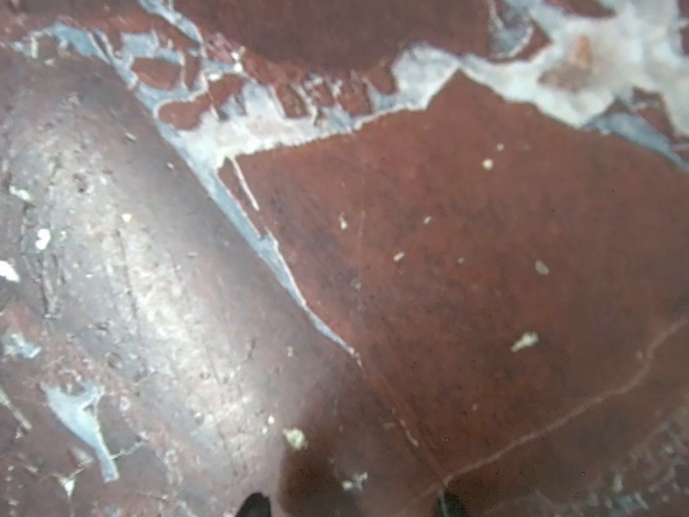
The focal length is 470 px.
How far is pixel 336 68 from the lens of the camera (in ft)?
0.290

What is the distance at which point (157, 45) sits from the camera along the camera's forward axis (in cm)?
9.4

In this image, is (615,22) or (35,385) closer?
(615,22)

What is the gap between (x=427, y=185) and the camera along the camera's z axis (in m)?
0.089

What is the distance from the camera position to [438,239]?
0.090 m

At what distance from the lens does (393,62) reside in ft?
0.283

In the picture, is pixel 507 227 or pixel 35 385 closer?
pixel 507 227

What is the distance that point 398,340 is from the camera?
0.310 feet

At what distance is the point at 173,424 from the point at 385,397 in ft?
0.159

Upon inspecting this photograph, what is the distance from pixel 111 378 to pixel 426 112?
88mm

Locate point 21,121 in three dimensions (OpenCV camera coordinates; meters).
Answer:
(-0.070, -0.028, 0.102)

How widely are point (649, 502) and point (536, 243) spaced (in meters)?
0.052

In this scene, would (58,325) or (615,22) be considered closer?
(615,22)

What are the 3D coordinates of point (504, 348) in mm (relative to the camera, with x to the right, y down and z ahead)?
(31, 16, 91)

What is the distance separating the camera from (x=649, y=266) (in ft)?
0.275

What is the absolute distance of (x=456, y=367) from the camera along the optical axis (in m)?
0.093

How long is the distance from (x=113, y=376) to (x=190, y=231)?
0.038m

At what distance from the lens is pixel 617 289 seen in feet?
0.280

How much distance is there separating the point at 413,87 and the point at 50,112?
0.077m

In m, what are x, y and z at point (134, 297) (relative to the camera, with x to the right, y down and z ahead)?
(-0.046, 0.008, 0.104)

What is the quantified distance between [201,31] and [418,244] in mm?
58
